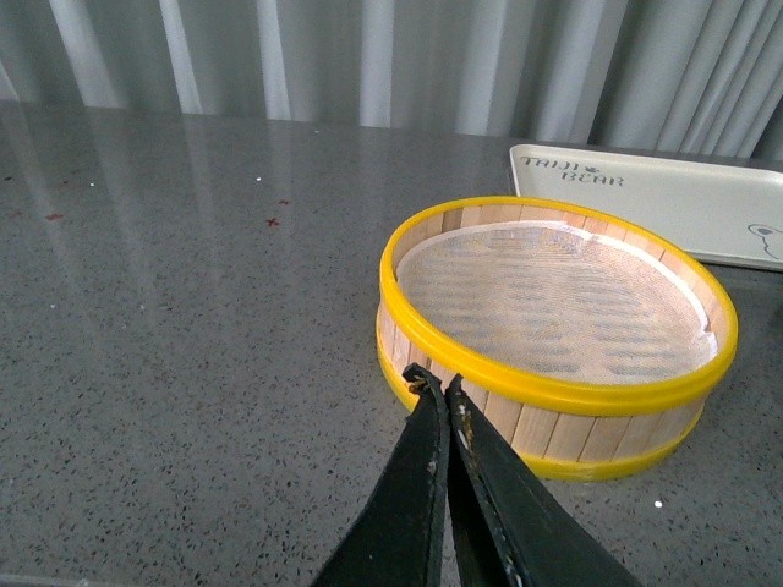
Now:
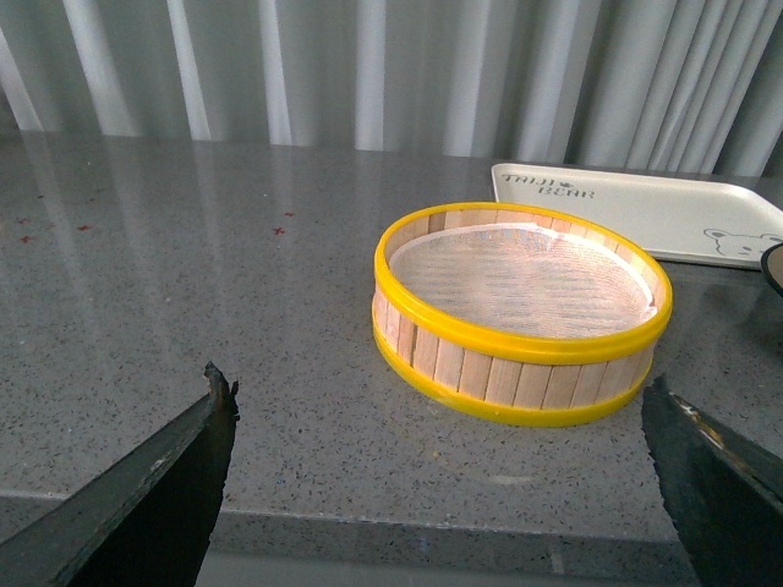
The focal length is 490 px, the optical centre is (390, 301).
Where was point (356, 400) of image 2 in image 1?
[356, 442]
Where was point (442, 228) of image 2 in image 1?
[458, 226]
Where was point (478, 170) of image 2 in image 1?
[495, 151]
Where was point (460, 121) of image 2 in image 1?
[475, 96]
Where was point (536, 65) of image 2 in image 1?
[562, 34]
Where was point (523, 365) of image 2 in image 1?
[560, 414]
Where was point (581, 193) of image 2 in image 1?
[609, 180]
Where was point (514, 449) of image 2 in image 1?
hidden
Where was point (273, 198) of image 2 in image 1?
[268, 183]
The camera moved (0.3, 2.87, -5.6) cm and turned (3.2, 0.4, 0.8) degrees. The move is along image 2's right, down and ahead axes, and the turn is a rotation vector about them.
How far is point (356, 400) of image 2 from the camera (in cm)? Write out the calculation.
In image 1: (356, 442)
Lens distortion: small
Corrected for the turn = (356, 442) rotated by (-3.2, -0.4, -0.8) degrees = (354, 473)
Disparity in y = 473 - 400 = 73 px
Pixels from centre = 473 - 301 = 172 px
Depth = (focal length * move down - pixels from centre * move ahead) / disparity = (490 * 2.87 - 172 * (-5.6)) / 73 = (1406.3 - (-963.2)) / 73 = 2369.5 / 73 = 32.5 cm
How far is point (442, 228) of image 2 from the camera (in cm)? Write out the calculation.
In image 1: (458, 226)
Lens distortion: small
Corrected for the turn = (458, 226) rotated by (-3.2, -0.4, -0.8) degrees = (453, 253)
Disparity in y = 253 - 228 = 25 px
Pixels from centre = 253 - 301 = -48 px
Depth = (focal length * move down - pixels from centre * move ahead) / disparity = (490 * 2.87 - (-48) * (-5.6)) / 25 = (1406.3 - 268.8) / 25 = 1137.5 / 25 = 45.5 cm
